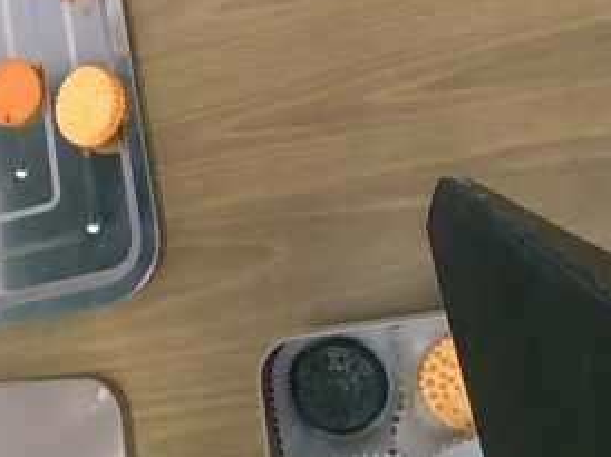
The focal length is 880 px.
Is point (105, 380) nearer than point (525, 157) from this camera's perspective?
No

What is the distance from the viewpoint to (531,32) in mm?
463

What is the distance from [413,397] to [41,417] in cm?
21.5

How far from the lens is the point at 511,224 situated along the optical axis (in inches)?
5.04

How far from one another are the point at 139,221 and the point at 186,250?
0.03 m

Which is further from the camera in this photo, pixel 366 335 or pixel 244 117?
pixel 244 117

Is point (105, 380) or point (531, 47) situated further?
point (105, 380)

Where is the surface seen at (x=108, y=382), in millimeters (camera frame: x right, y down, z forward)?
(-113, 88, 502)

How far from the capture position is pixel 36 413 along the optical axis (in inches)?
20.06

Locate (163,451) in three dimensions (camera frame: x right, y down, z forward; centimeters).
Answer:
(-7.9, 12.2, 49.0)

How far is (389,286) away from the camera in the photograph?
469mm

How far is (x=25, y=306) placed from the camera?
512mm

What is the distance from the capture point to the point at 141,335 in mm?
499

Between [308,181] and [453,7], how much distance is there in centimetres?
12.2

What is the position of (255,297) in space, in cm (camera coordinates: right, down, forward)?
(-2.8, 3.7, 48.6)

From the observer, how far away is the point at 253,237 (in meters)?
0.49

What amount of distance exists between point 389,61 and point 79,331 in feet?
0.77

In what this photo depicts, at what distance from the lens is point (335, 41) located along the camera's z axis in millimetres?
489

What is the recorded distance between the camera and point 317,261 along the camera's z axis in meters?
0.48

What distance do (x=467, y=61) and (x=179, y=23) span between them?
0.17 meters

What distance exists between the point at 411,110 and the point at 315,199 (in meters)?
0.07
